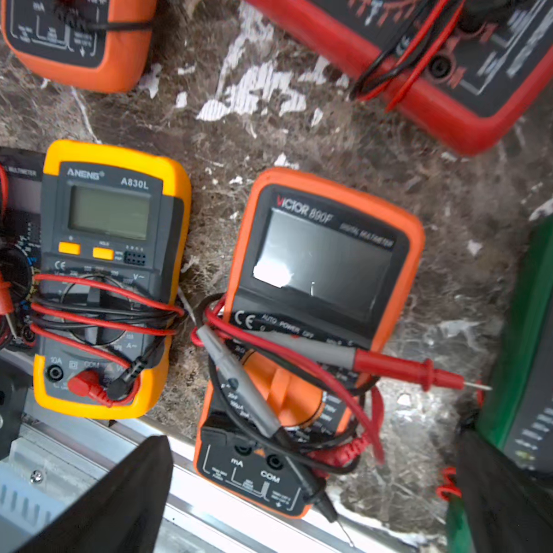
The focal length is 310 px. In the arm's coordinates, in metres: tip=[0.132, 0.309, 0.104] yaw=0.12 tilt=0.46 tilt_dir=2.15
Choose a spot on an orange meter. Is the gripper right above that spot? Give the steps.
Orange meter: pixel (81, 43)
Spot straight below the gripper: (336, 392)
Offset right in the picture ≈ -0.135 m
Offset up in the picture ≈ 0.159 m
Picture right, in the arm's axes = (cos(yaw), sin(yaw)) = (cos(0.12), sin(0.12)) = (0.993, 0.120)
Picture up, in the arm's axes = (-sin(yaw), cos(yaw)) = (-0.120, 0.993)
Move = offset right × picture right + offset up × picture up = -0.135 × (0.993, 0.120) + 0.159 × (-0.120, 0.993) = (-0.153, 0.142) m
Target = tip + move = (0.132, 0.309) + (-0.153, 0.142) = (-0.021, 0.451) m
Distance to move = √((-0.153)² + 0.142²) = 0.209 m
Lined up (within 0.02 m)? 0.209 ≥ 0.02, so no
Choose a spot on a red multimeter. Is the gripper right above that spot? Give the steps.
Red multimeter: pixel (511, 43)
Spot straight below the gripper: (336, 392)
Offset right in the picture ≈ 0.068 m
Offset up in the picture ≈ 0.139 m
Picture right, in the arm's axes = (cos(yaw), sin(yaw)) = (cos(0.12), sin(0.12)) = (0.993, 0.120)
Picture up, in the arm's axes = (-sin(yaw), cos(yaw)) = (-0.120, 0.993)
Move = offset right × picture right + offset up × picture up = 0.068 × (0.993, 0.120) + 0.139 × (-0.120, 0.993) = (0.051, 0.146) m
Target = tip + move = (0.132, 0.309) + (0.051, 0.146) = (0.183, 0.455) m
Distance to move = √(0.051² + 0.146²) = 0.155 m
Lined up (within 0.02 m)? 0.155 ≥ 0.02, so no
